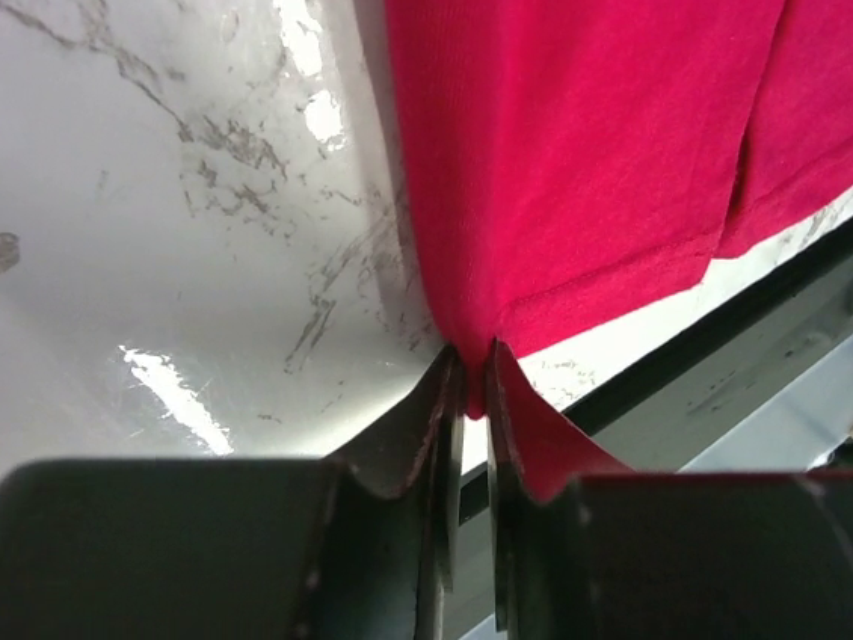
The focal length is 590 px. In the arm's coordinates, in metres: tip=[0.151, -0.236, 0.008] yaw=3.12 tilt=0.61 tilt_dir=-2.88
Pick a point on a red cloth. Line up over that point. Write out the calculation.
Red cloth: pixel (582, 58)
Spot straight below the gripper: (471, 354)
Error right in the image ~ 0.022 m
Error up in the image ~ 0.072 m
Image right, in the arm's axes = (cos(yaw), sin(yaw)) = (cos(3.12), sin(3.12)) = (-1.000, 0.022)
Image up, in the arm's axes = (-sin(yaw), cos(yaw)) = (-0.022, -1.000)
Move = error right * image right + error up * image up = 0.022 * (-1.000, 0.022) + 0.072 * (-0.022, -1.000) = (-0.024, -0.072) m
Goal = tip + move = (0.151, -0.236) + (-0.024, -0.072) = (0.127, -0.308) m
Distance to move = sqrt((-0.024)**2 + (-0.072)**2) = 0.076 m
Lined up before moving (within 0.02 m)? 0.076 >= 0.02, so no
